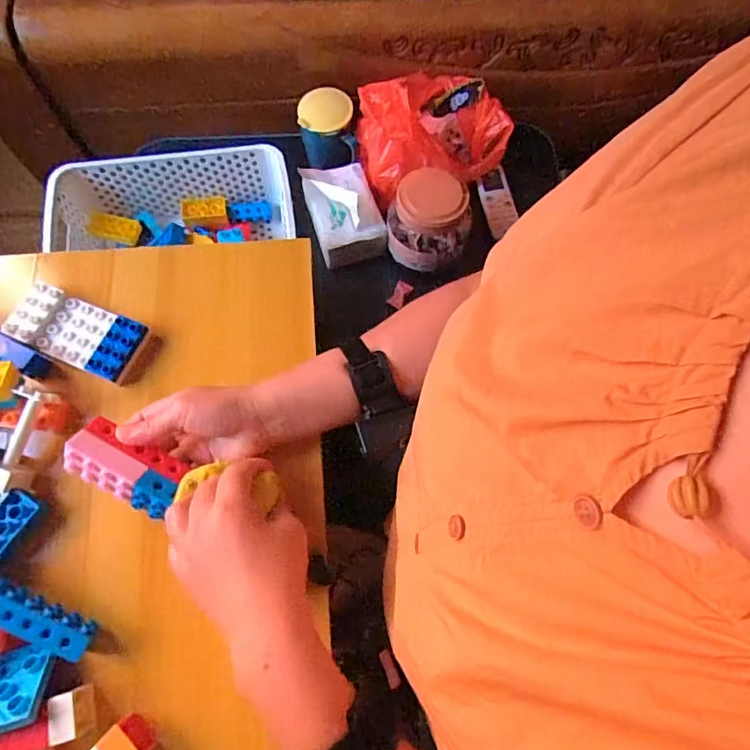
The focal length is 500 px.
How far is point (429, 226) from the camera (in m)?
0.65
